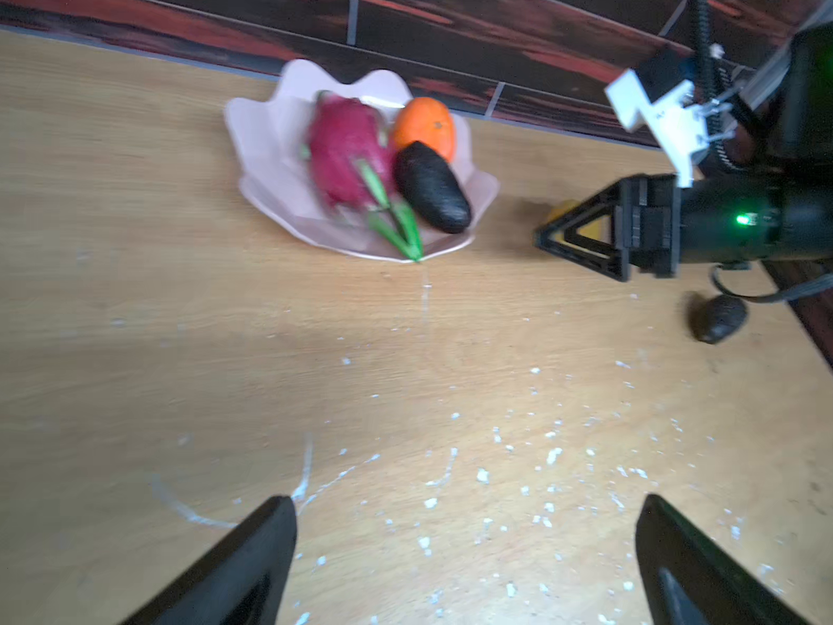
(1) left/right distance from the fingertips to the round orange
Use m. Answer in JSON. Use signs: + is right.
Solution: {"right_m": -0.029}
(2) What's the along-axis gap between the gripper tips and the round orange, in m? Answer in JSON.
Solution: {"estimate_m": 0.311}
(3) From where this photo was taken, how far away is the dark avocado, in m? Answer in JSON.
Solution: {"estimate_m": 0.305}
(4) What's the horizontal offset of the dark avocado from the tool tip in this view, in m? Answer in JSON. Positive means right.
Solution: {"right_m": -0.020}
